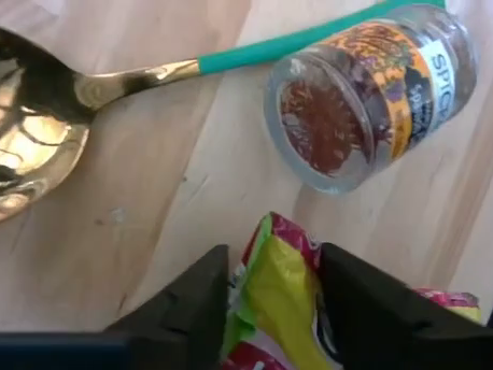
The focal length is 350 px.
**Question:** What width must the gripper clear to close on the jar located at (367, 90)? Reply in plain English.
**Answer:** About 3.5 cm across.

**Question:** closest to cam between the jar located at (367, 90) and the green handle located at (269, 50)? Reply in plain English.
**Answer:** The nearer one is the jar.

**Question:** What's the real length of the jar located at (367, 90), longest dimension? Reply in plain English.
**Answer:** Roughly 6.1 cm at its longest.

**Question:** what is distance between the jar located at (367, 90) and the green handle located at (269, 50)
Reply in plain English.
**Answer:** Roughly 3.5 cm in a straight line.

